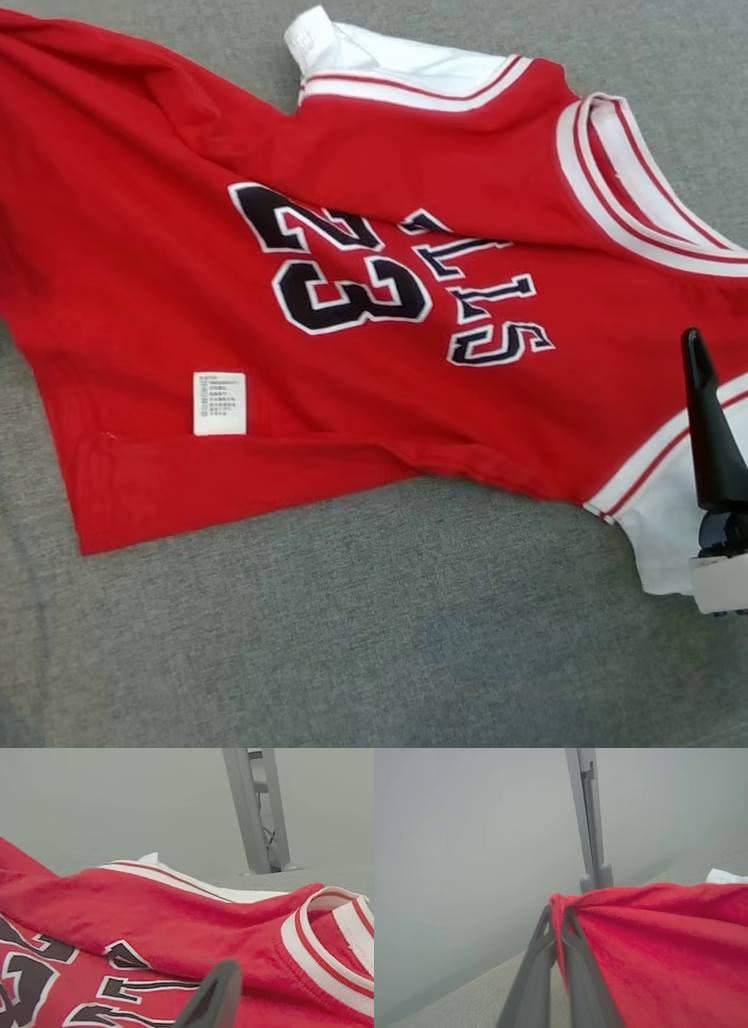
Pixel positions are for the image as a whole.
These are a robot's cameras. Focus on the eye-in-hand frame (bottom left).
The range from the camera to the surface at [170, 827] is 68cm.
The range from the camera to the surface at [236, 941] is 24cm.
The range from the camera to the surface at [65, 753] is 66cm.
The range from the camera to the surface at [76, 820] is 71cm.
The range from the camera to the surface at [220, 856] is 69cm.
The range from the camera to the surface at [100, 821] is 70cm.
